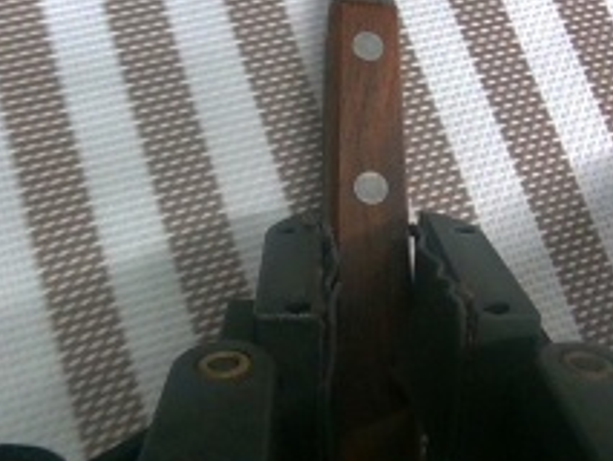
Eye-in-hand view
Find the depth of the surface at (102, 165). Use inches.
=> 4.5 in.
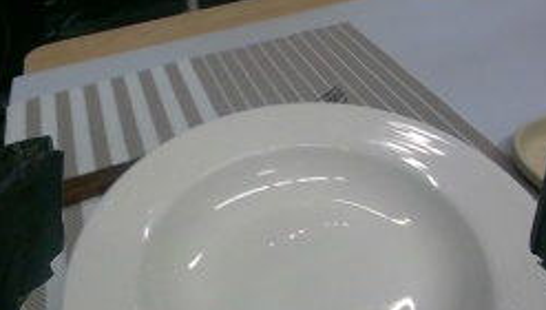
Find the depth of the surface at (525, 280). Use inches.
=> 7.9 in.
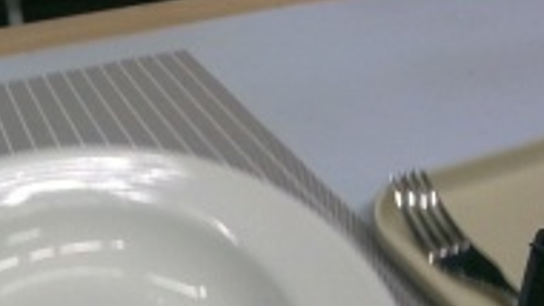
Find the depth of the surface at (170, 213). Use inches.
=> 9.9 in.
